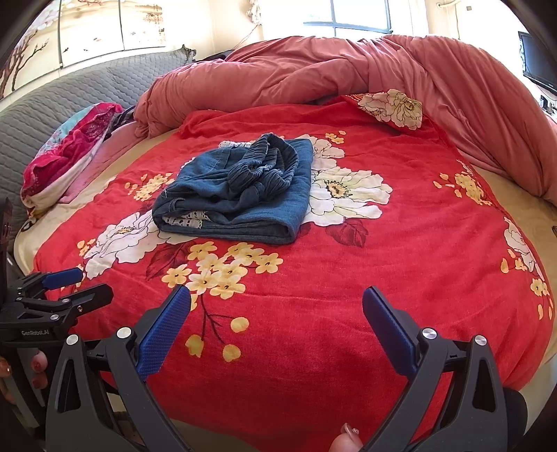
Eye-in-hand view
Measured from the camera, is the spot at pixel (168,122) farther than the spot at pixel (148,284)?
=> yes
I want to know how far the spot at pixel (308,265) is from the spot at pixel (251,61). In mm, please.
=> 748 mm
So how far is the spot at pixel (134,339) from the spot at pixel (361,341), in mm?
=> 123 mm
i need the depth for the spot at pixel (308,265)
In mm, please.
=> 175 mm
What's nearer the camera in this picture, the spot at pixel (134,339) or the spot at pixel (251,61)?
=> the spot at pixel (134,339)
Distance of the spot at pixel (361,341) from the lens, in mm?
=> 113 mm
